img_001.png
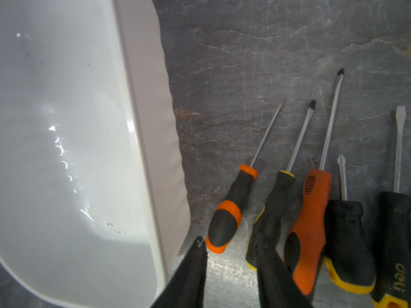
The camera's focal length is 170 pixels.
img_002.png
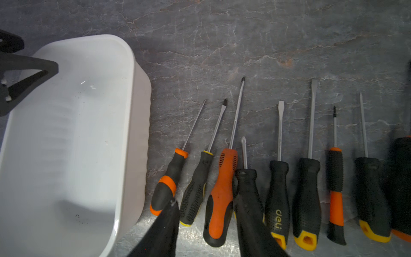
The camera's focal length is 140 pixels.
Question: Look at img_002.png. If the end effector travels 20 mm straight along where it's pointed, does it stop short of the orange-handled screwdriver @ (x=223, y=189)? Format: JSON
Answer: {"estimate": true}

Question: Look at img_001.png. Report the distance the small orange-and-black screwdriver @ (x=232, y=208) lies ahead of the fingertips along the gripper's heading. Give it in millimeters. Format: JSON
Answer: {"estimate_mm": 55}

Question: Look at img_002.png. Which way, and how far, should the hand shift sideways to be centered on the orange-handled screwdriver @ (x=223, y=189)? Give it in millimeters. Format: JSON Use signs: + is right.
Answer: {"right_mm": 19}

